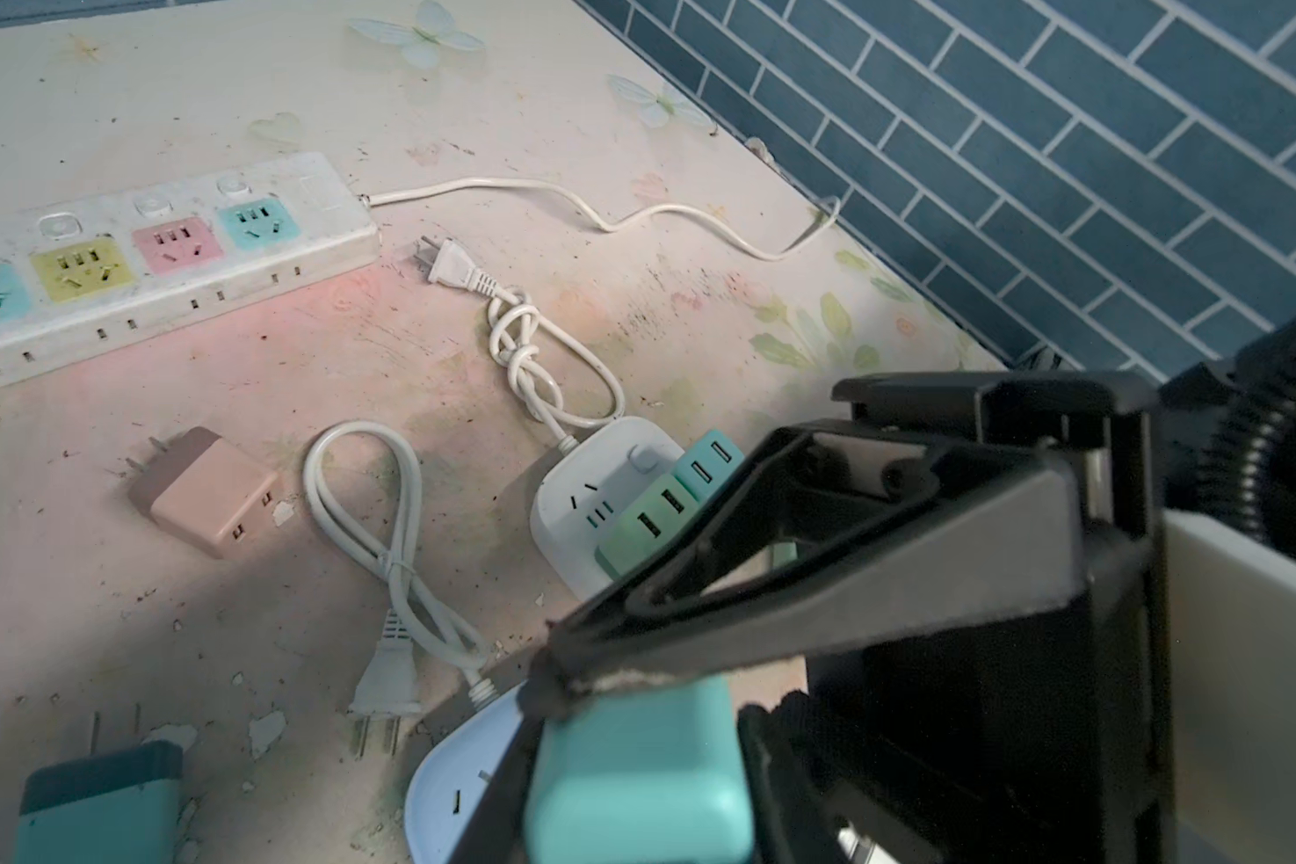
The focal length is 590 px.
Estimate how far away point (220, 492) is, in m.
0.270
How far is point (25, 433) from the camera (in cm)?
28.0
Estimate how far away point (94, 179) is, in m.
0.360
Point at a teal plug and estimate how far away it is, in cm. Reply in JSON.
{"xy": [639, 782], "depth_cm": 7.2}
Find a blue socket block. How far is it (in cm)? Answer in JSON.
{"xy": [257, 221], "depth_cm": 34.4}
